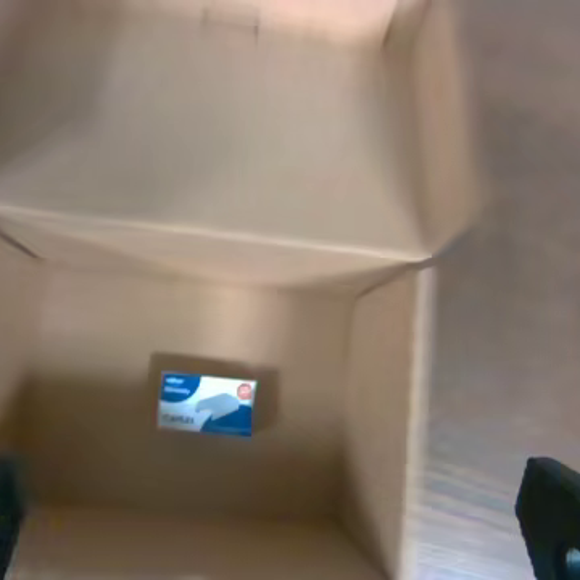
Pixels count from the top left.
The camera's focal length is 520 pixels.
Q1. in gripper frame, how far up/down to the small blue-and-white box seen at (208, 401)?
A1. The up/down offset of the small blue-and-white box seen at (208, 401) from the tool axis, in the gripper's own frame, is 108 mm down.

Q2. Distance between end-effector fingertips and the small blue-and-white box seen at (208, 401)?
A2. Around 202 mm to the small blue-and-white box seen at (208, 401).

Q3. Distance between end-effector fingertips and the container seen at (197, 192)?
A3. Around 158 mm to the container seen at (197, 192).

